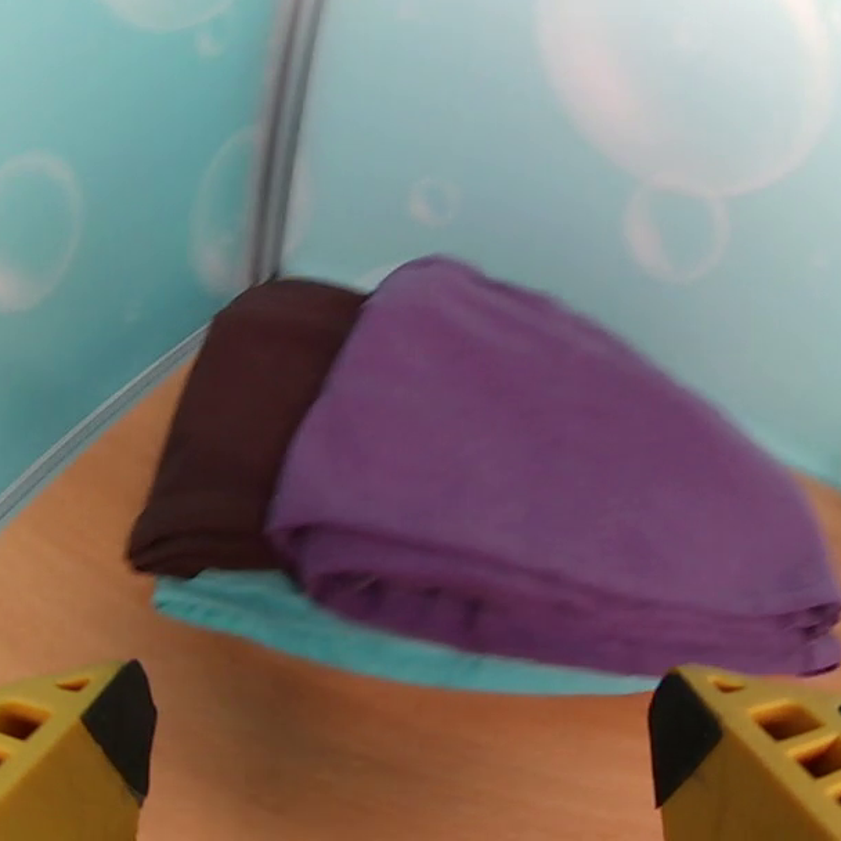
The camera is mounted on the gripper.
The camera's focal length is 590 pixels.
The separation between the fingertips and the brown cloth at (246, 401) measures 23.2 cm.
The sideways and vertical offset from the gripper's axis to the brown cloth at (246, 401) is 8.5 cm left and 4.1 cm down.
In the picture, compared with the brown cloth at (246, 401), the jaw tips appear lower.
